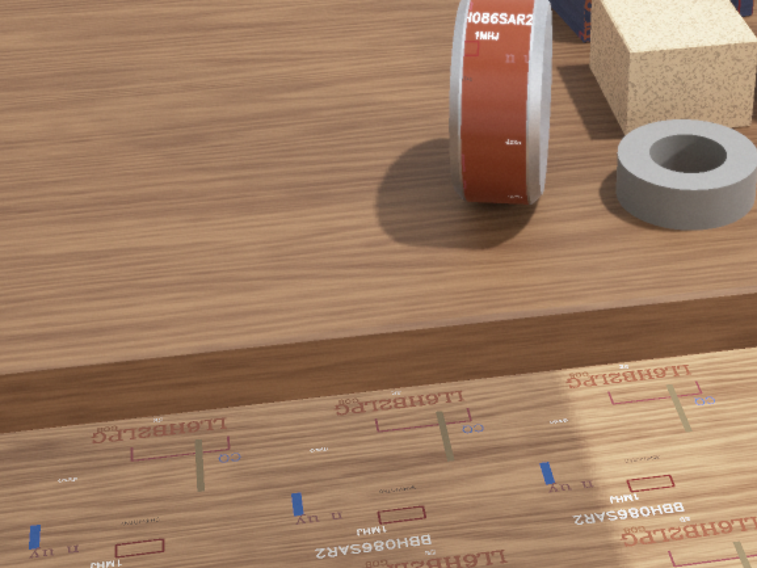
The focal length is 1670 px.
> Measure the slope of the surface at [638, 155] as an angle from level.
About 0°
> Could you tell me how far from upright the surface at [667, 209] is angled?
About 0°
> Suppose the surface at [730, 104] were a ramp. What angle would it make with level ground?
About 90°
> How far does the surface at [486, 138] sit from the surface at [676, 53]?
About 0.119 m
